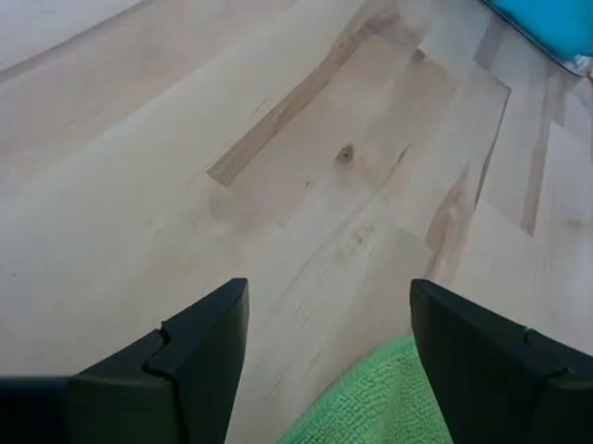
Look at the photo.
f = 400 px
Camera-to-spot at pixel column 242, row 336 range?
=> About 9.8 centimeters.
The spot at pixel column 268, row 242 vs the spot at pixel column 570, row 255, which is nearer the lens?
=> The spot at pixel column 268, row 242.
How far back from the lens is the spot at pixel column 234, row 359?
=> About 9.0 centimeters.
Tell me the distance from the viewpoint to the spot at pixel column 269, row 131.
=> About 21.0 centimeters.
